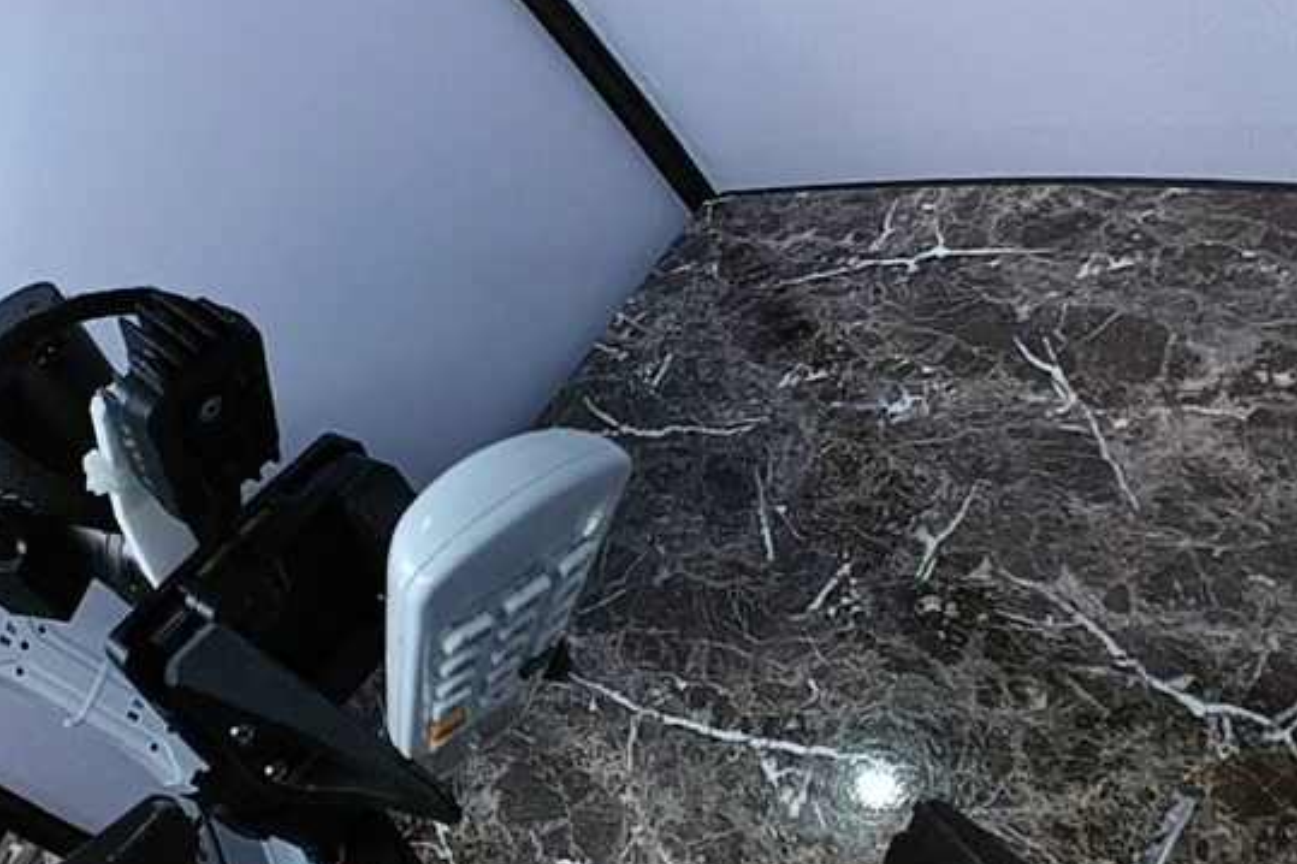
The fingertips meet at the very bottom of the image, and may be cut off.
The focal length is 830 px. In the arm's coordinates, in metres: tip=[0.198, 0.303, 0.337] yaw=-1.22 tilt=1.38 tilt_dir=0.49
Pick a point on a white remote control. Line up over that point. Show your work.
White remote control: pixel (496, 545)
Going straight down, the gripper lands: below the picture
Offset right in the picture ≈ -0.001 m
Offset up in the picture ≈ 0.048 m
Picture right, in the arm's axes = (cos(yaw), sin(yaw)) = (cos(-1.22), sin(-1.22)) = (0.344, -0.939)
Picture up, in the arm's axes = (-sin(yaw), cos(yaw)) = (0.939, 0.344)
Move = offset right × picture right + offset up × picture up = -0.001 × (0.344, -0.939) + 0.048 × (0.939, 0.344) = (0.045, 0.017) m
Goal = tip + move = (0.198, 0.303) + (0.045, 0.017) = (0.243, 0.320) m
Distance to move = √(0.045² + 0.017²) = 0.048 m
Lined up to begin with (within 0.02 m)? 0.048 ≥ 0.02, so no
